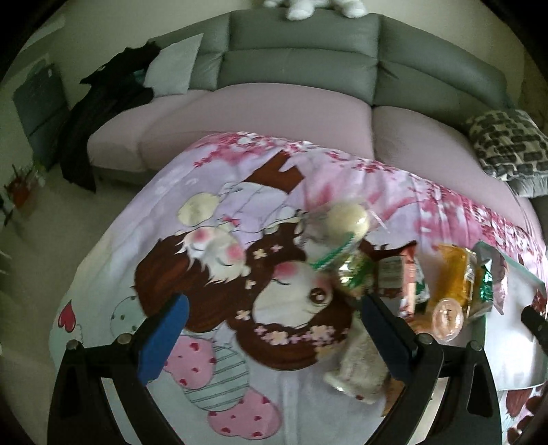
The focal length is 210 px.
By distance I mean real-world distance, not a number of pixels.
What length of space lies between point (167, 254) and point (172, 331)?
7.27 inches

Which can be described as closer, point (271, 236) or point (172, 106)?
point (271, 236)

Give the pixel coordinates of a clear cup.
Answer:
[447,318]

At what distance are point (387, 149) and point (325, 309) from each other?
45.2 centimetres

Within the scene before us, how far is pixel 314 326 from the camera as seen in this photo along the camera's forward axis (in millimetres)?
200

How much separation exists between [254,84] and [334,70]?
363 mm

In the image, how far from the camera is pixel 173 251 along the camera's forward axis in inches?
9.79

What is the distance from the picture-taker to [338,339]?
189mm

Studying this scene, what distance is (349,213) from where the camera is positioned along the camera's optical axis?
23.8 centimetres

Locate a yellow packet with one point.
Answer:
(455, 277)

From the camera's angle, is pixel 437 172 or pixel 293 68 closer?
pixel 437 172

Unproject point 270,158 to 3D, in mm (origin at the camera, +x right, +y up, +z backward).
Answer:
(-5, 140, -364)

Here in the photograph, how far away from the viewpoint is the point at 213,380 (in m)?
0.164

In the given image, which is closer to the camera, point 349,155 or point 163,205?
point 163,205

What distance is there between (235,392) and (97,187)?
1.517 meters

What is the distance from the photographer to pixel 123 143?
639 mm

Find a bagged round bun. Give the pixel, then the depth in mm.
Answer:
[346,218], 235 mm

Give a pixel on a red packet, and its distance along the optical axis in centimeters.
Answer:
[410, 284], 17.3 centimeters

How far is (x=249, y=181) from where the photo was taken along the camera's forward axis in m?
0.322

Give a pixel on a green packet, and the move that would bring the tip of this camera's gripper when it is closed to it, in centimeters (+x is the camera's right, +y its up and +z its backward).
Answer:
[354,276], offset (8.5, -0.7, -7.4)

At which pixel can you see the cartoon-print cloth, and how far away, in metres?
(192, 218), 0.278 metres

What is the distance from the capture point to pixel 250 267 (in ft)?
0.790

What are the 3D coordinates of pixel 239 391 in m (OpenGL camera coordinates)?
(-0.031, -0.148, -0.159)
